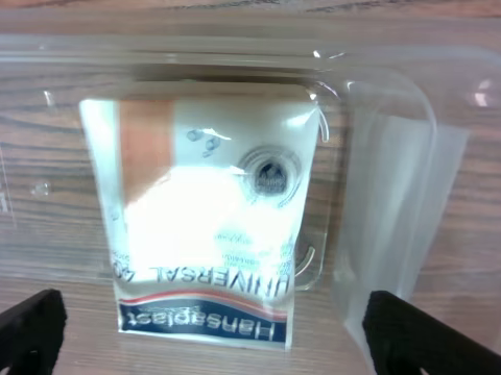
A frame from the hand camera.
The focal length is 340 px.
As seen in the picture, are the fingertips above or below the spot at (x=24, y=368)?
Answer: above
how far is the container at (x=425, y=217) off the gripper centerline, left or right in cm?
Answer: 10.6 centimeters right
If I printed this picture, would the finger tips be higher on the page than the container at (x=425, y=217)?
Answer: no
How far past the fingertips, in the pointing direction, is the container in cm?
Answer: 7.3 centimeters
